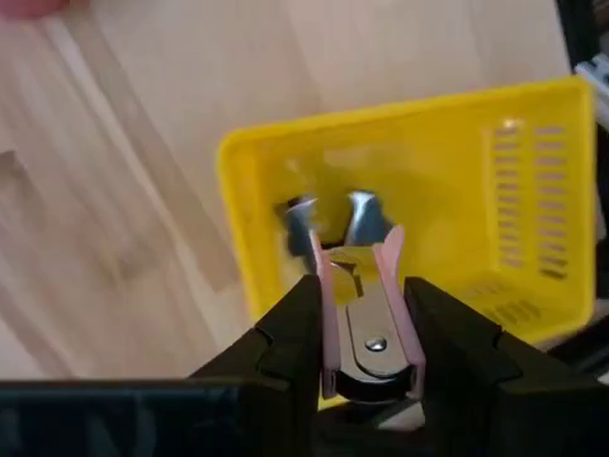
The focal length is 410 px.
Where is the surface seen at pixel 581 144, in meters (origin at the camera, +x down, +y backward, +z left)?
(-0.037, -0.172, -0.121)

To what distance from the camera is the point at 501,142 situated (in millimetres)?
213

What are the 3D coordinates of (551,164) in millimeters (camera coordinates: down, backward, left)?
(-31, -188, -118)

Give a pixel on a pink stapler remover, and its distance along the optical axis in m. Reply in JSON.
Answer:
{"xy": [364, 295], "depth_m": 0.096}

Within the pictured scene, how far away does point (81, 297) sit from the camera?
0.200m

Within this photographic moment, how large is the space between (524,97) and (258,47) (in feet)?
0.392

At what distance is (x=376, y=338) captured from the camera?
0.085 m

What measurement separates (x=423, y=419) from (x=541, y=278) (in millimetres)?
110

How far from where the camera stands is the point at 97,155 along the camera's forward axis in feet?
0.617

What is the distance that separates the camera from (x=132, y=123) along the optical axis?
0.188 meters

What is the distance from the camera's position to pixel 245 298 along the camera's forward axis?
216mm

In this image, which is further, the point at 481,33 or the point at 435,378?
the point at 481,33

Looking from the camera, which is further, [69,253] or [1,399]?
[69,253]

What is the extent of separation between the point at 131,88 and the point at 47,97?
3.4cm

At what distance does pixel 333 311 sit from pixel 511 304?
0.165 metres

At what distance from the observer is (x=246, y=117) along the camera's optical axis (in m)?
0.197

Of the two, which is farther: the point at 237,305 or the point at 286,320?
the point at 237,305

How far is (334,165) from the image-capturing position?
206 millimetres
